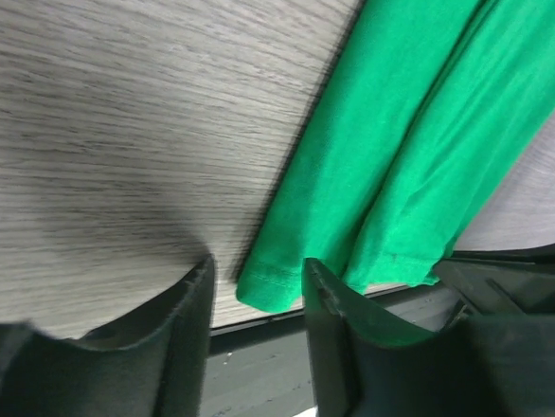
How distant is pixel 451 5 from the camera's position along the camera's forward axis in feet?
0.481

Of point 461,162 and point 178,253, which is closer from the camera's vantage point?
point 178,253

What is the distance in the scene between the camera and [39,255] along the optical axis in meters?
0.103

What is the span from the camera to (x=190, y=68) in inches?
3.97

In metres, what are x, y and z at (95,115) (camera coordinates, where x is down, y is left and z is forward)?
(-0.024, 0.046, 0.093)

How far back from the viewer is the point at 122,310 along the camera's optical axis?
13.4 centimetres

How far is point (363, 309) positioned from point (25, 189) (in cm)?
8.9

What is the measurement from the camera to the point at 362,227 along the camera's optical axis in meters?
0.189

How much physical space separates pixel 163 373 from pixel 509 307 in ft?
0.897

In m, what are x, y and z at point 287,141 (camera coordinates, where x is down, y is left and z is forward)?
(-0.024, -0.004, 0.136)

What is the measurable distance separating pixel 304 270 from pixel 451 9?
0.385 feet

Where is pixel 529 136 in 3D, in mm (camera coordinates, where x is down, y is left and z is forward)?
(-49, -171, 255)

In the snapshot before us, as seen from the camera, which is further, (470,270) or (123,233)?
(470,270)

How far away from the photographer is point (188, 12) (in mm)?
93

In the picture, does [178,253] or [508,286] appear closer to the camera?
[178,253]

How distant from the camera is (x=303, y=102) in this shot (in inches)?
5.15

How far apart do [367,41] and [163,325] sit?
0.365ft

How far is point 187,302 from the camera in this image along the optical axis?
0.093m

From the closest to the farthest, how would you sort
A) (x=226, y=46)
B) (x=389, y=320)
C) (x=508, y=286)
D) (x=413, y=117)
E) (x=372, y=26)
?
(x=389, y=320) < (x=226, y=46) < (x=372, y=26) < (x=413, y=117) < (x=508, y=286)

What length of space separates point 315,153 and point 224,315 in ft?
0.285

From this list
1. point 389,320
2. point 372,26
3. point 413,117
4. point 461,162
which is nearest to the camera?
point 389,320

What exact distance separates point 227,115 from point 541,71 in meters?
0.203

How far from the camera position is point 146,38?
0.090 m
